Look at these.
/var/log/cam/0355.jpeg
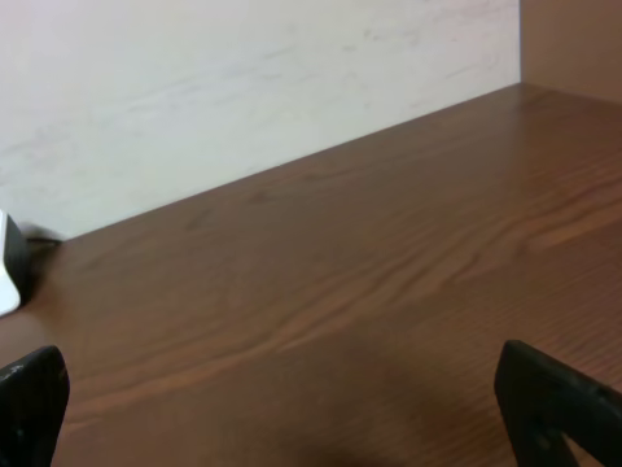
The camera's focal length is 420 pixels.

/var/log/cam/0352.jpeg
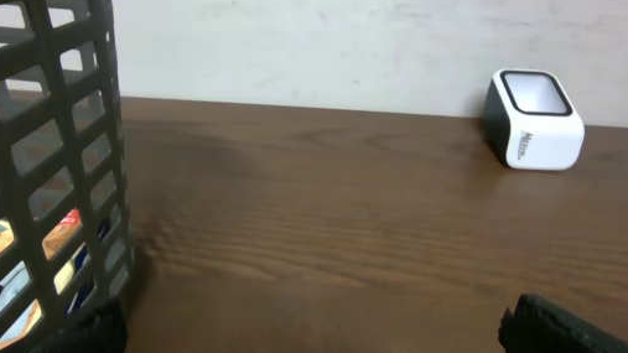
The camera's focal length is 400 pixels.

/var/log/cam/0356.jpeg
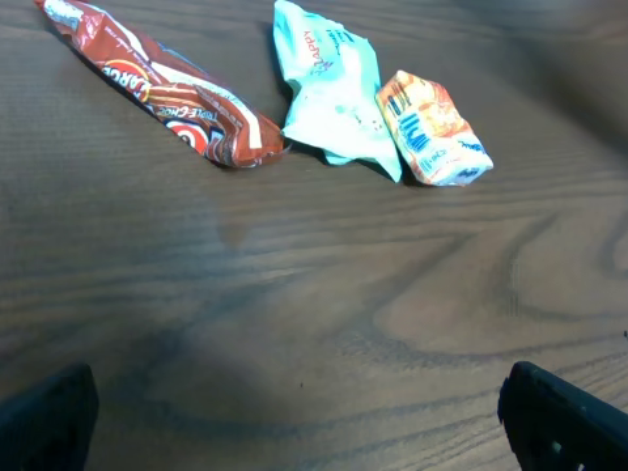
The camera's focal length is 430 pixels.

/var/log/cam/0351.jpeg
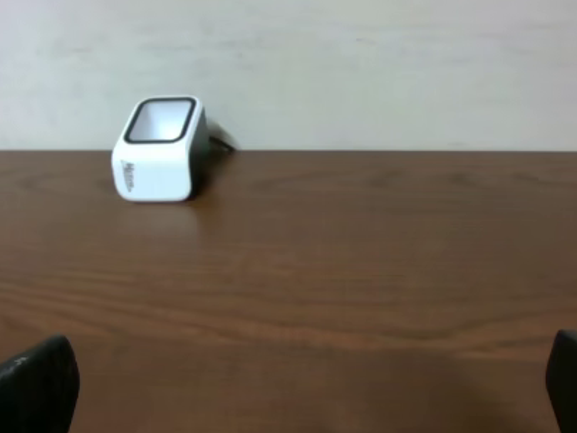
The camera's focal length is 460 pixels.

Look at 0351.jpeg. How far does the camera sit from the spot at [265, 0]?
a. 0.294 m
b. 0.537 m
b
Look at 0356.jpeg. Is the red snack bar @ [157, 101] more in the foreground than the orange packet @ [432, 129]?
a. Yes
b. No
a
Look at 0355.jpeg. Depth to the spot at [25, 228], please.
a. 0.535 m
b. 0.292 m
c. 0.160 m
a
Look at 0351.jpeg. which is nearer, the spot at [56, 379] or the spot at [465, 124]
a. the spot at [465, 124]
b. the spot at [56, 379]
b
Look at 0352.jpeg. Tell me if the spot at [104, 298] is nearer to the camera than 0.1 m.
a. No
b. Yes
a
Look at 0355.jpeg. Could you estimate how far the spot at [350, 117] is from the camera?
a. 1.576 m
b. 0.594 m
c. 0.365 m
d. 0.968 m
b
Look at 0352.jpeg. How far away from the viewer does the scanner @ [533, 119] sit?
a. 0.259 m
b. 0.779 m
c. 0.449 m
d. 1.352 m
c
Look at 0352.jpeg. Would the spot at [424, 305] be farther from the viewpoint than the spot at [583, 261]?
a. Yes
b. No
b
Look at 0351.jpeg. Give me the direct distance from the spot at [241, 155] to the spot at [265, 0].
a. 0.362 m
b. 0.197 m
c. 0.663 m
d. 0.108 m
b
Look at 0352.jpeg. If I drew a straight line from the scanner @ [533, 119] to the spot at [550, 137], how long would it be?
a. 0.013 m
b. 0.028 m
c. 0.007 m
b
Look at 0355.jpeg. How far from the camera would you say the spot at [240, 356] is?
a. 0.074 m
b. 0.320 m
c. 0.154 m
b
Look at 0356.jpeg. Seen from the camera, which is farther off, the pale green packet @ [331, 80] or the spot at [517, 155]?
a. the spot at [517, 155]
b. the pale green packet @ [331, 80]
a
